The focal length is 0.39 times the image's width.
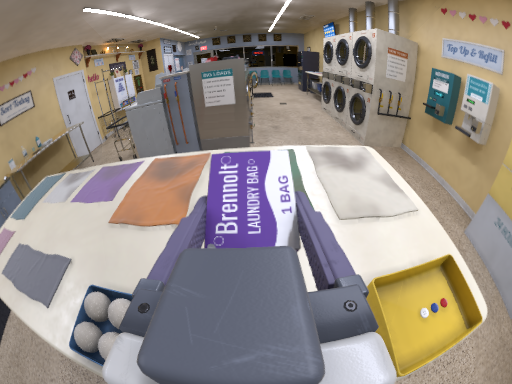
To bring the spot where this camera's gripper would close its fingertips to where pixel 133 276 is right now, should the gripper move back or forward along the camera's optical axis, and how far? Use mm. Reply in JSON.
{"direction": "forward", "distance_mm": 209}

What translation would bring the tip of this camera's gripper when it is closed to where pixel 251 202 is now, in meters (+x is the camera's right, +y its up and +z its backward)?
(0.000, 0.001, 0.023)

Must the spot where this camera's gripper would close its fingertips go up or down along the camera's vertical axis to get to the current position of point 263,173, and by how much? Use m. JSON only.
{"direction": "up", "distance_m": 0.024}

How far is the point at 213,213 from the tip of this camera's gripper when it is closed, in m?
0.04

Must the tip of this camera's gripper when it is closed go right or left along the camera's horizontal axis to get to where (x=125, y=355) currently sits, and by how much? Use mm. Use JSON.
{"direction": "left", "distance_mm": 33}

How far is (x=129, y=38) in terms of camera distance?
393.4cm

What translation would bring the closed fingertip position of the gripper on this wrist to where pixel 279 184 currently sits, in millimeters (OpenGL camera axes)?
(22, 15, 17)

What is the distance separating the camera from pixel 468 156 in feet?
4.72

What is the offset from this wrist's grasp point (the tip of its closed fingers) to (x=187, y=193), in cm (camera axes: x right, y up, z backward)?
(-21.8, 0.4, -44.8)

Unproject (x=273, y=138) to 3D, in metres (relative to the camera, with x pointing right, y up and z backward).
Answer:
(0.291, 0.891, -3.219)

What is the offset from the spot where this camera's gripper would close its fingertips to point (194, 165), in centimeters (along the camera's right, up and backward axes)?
(-24.2, 11.5, -59.5)

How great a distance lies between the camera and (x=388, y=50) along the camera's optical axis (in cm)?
193.6

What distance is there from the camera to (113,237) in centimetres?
47.2

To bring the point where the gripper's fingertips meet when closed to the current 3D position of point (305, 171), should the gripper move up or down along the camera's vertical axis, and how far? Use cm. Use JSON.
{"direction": "up", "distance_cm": 8.2}

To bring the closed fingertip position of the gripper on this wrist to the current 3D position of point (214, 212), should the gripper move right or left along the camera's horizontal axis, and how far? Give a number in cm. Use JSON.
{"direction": "left", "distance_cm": 2.7}

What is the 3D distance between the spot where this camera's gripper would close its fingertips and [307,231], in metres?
0.07

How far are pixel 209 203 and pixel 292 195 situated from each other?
2.45 inches

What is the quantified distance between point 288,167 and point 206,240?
85 mm

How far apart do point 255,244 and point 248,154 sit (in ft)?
0.25

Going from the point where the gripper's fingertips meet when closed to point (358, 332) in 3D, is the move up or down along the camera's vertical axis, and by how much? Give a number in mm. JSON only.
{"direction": "down", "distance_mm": 31}
